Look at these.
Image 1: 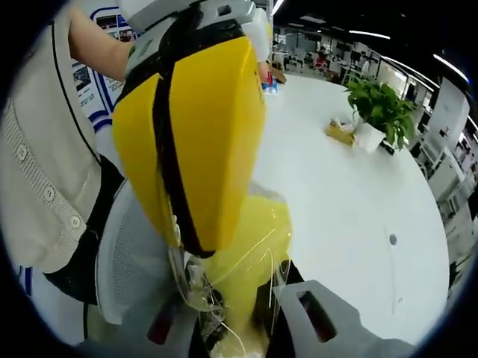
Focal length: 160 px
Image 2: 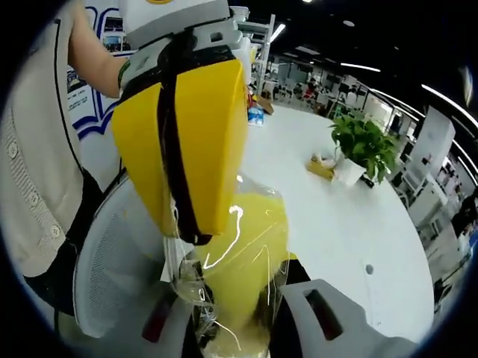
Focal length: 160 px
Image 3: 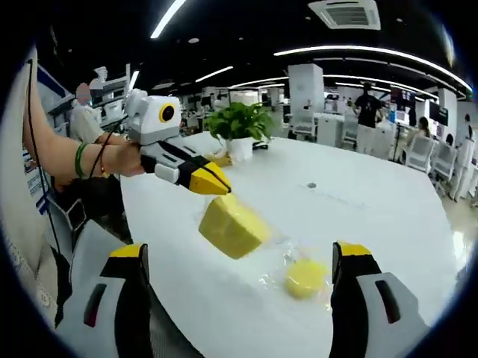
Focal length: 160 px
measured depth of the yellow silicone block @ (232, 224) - 7.7 in
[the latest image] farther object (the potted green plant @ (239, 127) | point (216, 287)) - the potted green plant @ (239, 127)
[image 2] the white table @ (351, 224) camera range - 17.9 in
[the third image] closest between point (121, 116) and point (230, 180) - point (230, 180)
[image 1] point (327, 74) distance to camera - 150.9 in
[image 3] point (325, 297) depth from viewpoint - 7.8 in
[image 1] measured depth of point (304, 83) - 45.9 in
